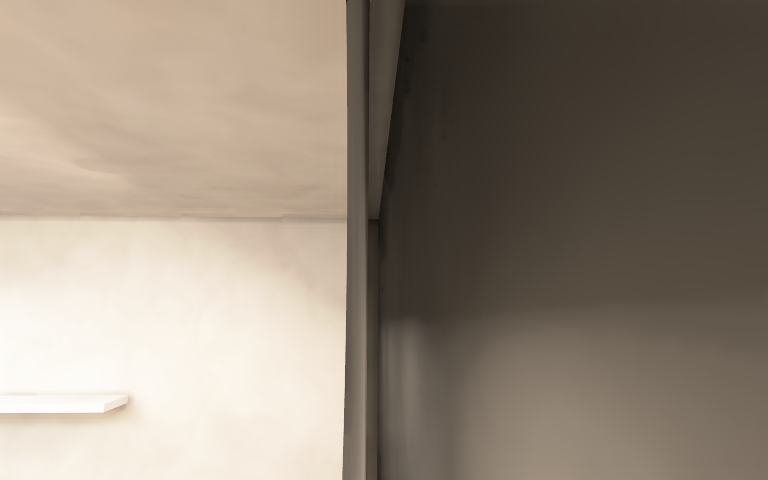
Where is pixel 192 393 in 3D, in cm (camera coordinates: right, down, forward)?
(-121.7, 97.5, 282.6)

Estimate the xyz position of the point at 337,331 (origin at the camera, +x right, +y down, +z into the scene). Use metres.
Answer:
(-0.305, 0.600, 2.916)

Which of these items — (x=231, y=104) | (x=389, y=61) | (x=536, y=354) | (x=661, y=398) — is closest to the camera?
(x=661, y=398)

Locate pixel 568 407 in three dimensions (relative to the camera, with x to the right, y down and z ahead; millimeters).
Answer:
(63, 57, 152)

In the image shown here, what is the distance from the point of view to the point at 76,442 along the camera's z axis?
108.62 inches

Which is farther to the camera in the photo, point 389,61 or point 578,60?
point 389,61

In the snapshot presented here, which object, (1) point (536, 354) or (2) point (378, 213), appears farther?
(2) point (378, 213)

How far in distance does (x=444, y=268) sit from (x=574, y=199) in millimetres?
256

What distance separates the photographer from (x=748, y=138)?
0.081 metres

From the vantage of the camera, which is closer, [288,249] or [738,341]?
[738,341]

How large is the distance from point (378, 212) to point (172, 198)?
1.205 meters

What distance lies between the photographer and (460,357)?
0.330 metres

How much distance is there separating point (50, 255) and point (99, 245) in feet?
1.036

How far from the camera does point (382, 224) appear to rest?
217.4 cm

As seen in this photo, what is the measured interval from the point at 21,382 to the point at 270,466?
65.16 inches

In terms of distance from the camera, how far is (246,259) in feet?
9.727

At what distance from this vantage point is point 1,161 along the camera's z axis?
1863 mm

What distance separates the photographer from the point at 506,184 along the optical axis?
0.223 m

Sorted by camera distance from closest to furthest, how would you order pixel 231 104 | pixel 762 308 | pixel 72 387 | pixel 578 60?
pixel 762 308 → pixel 578 60 → pixel 231 104 → pixel 72 387

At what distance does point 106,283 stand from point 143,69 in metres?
2.258

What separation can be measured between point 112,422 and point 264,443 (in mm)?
957

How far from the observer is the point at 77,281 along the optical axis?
2.904m

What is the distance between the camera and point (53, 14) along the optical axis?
92.3 centimetres
